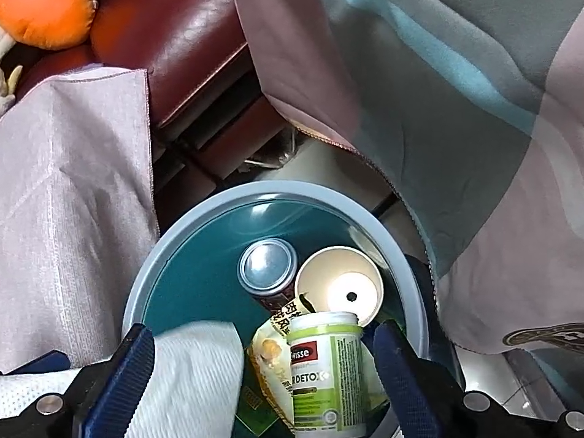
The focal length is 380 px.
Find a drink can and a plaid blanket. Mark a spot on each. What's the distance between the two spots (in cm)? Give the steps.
Drink can: pixel (270, 270), depth ≈ 31.4 cm
Plaid blanket: pixel (514, 52), depth ≈ 9.0 cm
Difference in the image plane ≈ 11.6 cm
Depth difference = 31.4 - 9.0 = 22.4 cm
Straight-line distance = sqrt(difference in the image plane^2 + depth difference^2) = sqrt(11.6^2 + 22.4^2) = 25.2 cm
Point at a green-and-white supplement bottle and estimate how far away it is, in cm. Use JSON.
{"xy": [328, 374], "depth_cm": 22.6}
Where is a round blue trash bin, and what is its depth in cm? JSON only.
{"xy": [172, 261], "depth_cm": 31.0}
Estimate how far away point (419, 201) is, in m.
0.279
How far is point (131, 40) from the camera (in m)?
0.528
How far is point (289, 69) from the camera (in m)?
0.324
